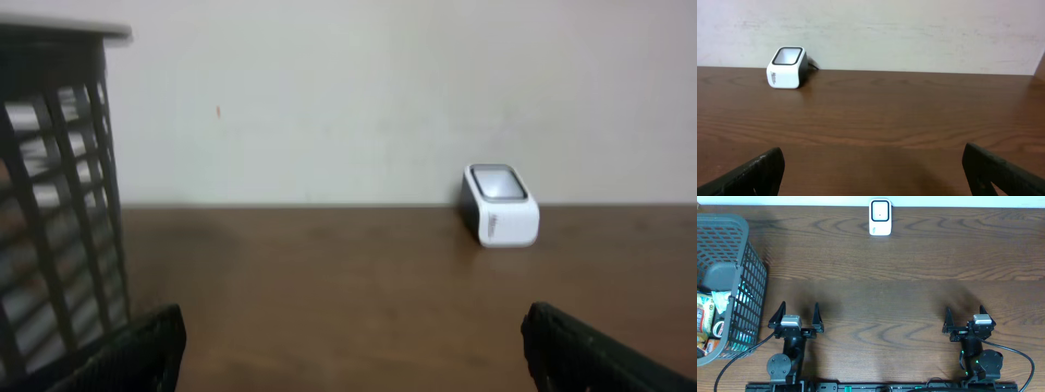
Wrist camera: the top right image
what depth is the small white box-shaped scanner at pixel 787,68 at
A. 465 mm B. 764 mm

A

Which is closest to the camera between the point at 796,144 and the point at 916,71?
A. the point at 916,71 B. the point at 796,144

B

Between the point at 810,36 and the point at 1012,150, what's the distance?
A. 354 mm B. 584 mm C. 130 mm D. 215 mm

B

Between the small white box-shaped scanner at pixel 787,68 and the point at 796,144, what's the distance?
A. 510 mm B. 1119 mm C. 233 mm

C

In the actual world, the point at 916,71 is how far from the point at 984,175?
A. 552 mm B. 1255 mm C. 832 mm

A

I'd like to know the distance between the point at 1015,41 and the point at 1019,177.
A. 6691 mm B. 658 mm C. 3089 mm D. 1426 mm

B

